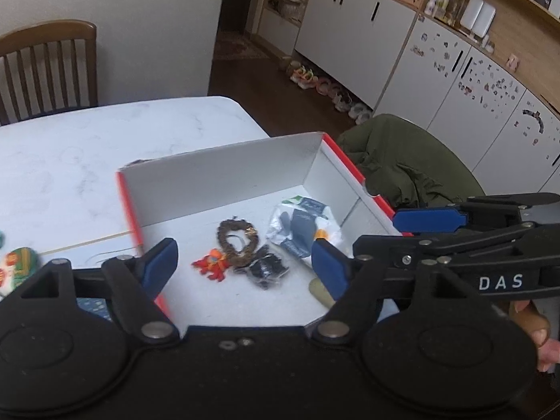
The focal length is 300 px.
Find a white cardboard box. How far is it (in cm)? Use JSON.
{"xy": [180, 196], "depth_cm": 36.5}
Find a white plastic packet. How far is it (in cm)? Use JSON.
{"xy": [300, 220], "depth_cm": 36.4}
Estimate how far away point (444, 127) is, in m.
1.525
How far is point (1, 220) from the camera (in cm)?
31.5
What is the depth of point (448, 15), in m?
1.416
